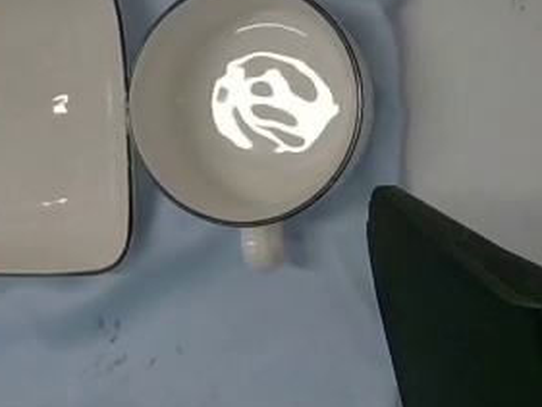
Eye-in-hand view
<question>From the camera, how far is the spot at pixel column 29, row 311? Give it in m.</question>
<answer>Roughly 0.41 m from the viewpoint.</answer>
<question>Let me know the depth of the spot at pixel column 230, row 53. Give it in m.</question>
<answer>Close to 0.35 m.</answer>
<question>What's the as-the-crow-flies distance from the spot at pixel column 99, row 215 to the spot at pixel column 230, row 53? Give it in m.</question>
<answer>~0.10 m</answer>
<question>How far from the spot at pixel column 373, row 319 is the spot at pixel column 12, row 298? Give it in m.</question>
<answer>Around 0.19 m.</answer>
<question>Tell me if the spot at pixel column 373, row 319 is beyond 0.8 m from the camera. True or false?</question>
<answer>False</answer>
<question>how far away is the spot at pixel column 12, row 298 from the camera in this shot
Give it in m.</question>
<answer>0.41 m or so.</answer>
<question>Compute the depth of the spot at pixel column 166, row 398 in camera coordinates. Give it in m.</question>
<answer>The camera is 0.40 m from the spot at pixel column 166, row 398.</answer>
